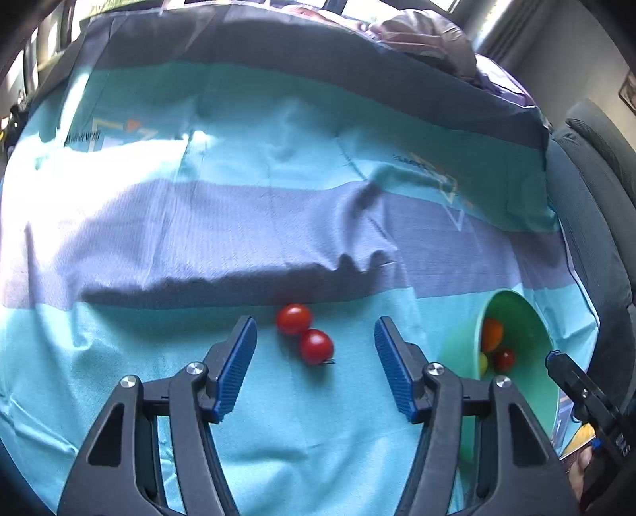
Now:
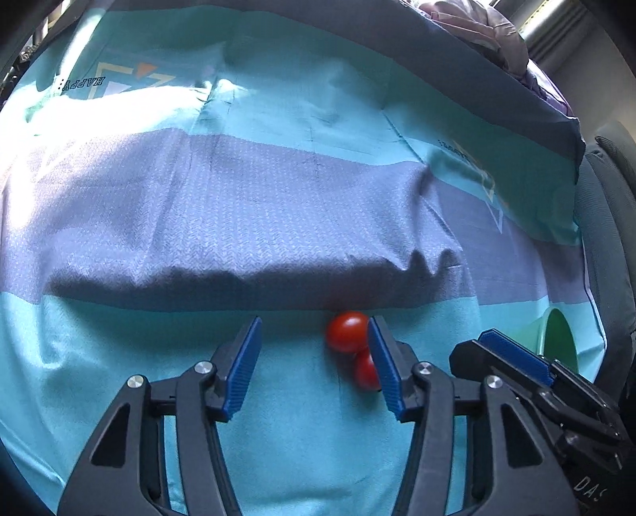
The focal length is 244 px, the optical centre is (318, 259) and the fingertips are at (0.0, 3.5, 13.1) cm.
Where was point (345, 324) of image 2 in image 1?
[288, 313]
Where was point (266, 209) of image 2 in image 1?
[230, 236]
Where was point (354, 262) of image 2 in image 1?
[290, 267]
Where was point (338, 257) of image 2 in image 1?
[277, 264]
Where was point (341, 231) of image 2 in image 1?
[285, 246]
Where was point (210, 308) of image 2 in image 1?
[193, 305]
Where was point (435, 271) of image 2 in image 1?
[365, 269]
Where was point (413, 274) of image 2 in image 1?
[344, 273]
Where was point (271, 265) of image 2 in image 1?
[229, 272]
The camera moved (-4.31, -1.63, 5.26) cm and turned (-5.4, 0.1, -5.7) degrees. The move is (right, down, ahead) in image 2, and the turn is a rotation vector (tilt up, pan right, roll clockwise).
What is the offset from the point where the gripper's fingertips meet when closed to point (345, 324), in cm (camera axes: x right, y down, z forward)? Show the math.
Same point in image 1: (288, 313)
Lens distortion: small
Without the rotation = (288, 313) rotated by (5.4, -0.1, 5.7) degrees = (284, 286)
Parallax in x = 284 - 345 = -61 px
Pixels from centre = 284 - 318 = -34 px
Depth = (focal length * move right - pixels from centre * move ahead) / parallax = (244 * (-4.31) - (-34) * 5.26) / (-61) = (-1051.64 - (-178.84)) / (-61) = -872.8 / (-61) = 14.3 cm
Right of the camera = (x - centre x) * depth / focal length = (345 - 318) * 14.3 / 244 = 1.6 cm
Down from the camera = (y - centre y) * depth / focal length = (324 - 259) * 14.3 / 244 = 3.8 cm
From the fingertips = (right, down, depth) - fingertips = (1.6, 3.8, 14.3) - (0.0, 3.5, 13.1) = (1.6, 0.3, 1.2) cm
Between the fingers? maybe
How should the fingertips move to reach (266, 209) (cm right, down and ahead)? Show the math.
Same point in image 1: (230, 236)
Lens distortion: too large to triangulate
Estimated depth ≈ 15.5 cm
Right of the camera ≈ -3.4 cm
Down from the camera ≈ -3.3 cm
From the fingertips = (right, down, depth) - fingertips = (-3.4, -3.3, 15.5) - (0.0, 3.5, 13.1) = (-3.4, -6.8, 2.4) cm
Between the fingers? no
